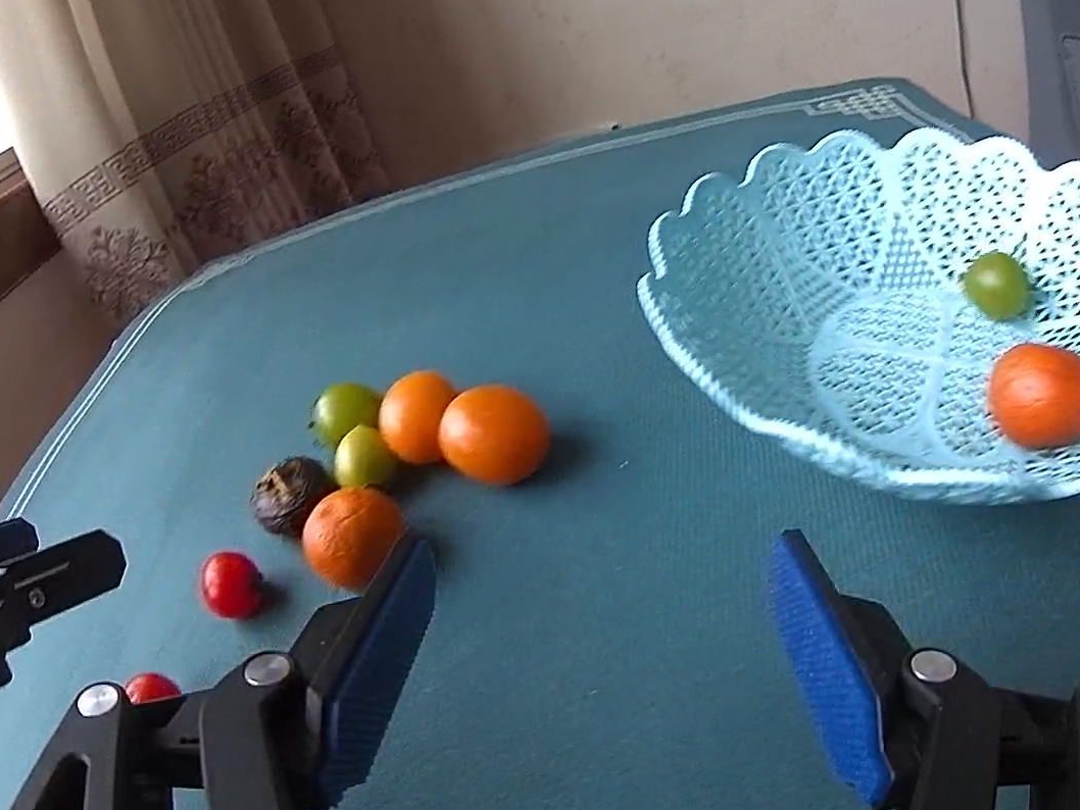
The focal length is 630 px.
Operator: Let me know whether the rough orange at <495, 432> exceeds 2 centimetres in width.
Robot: Yes
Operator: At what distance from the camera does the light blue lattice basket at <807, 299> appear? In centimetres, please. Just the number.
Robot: 26.2
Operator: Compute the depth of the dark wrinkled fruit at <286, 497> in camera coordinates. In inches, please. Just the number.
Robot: 9.5
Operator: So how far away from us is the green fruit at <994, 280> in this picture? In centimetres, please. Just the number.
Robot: 21.5
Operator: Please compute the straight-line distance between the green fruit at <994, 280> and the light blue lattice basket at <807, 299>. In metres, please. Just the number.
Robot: 0.083
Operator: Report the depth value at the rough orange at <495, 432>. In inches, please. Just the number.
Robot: 9.0
